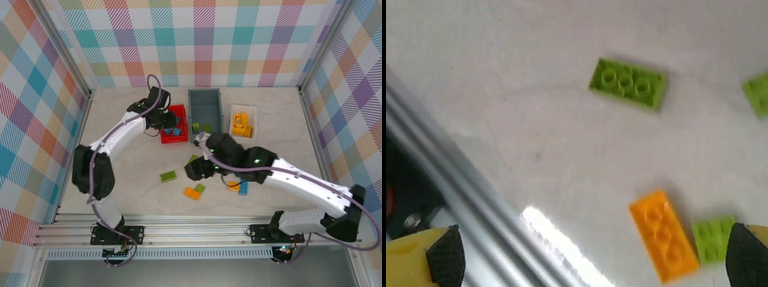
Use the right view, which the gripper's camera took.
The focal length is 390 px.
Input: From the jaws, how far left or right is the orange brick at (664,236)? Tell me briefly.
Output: 5.6 centimeters to the right, roughly.
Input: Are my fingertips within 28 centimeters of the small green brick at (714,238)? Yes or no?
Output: Yes
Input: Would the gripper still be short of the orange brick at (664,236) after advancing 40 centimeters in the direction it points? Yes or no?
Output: No
